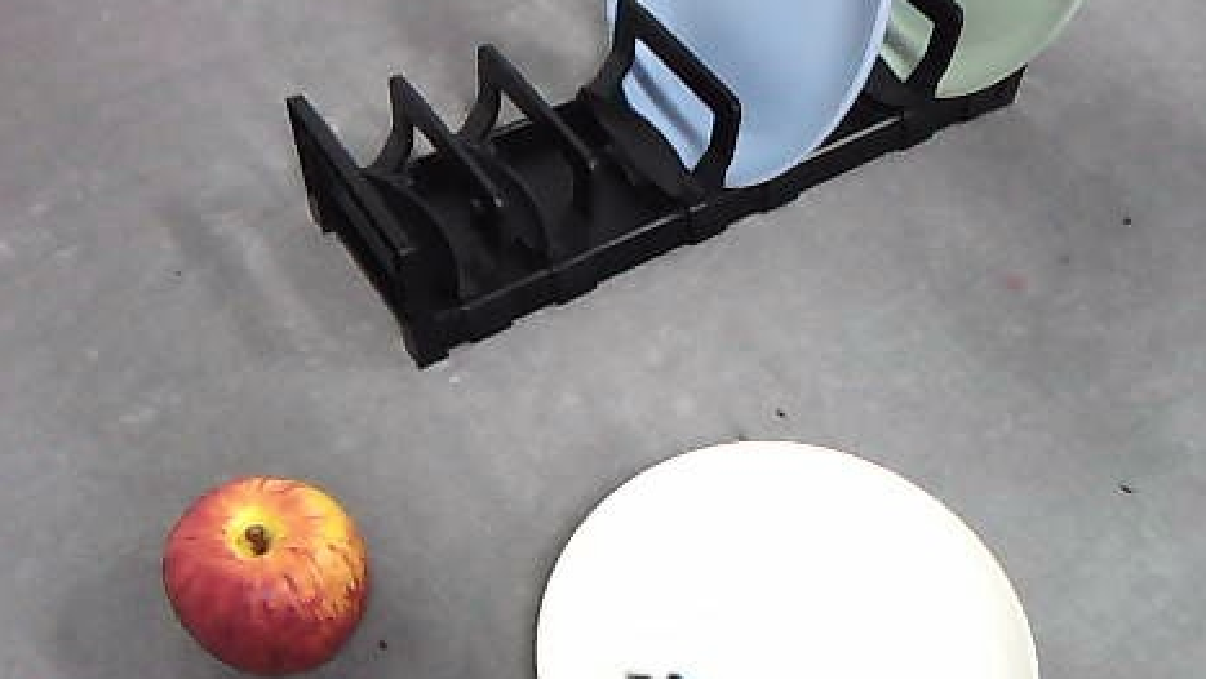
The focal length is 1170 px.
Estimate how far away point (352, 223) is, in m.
0.572
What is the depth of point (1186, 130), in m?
0.701
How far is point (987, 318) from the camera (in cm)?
60.9
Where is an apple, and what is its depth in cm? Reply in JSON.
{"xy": [264, 553], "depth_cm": 44.1}
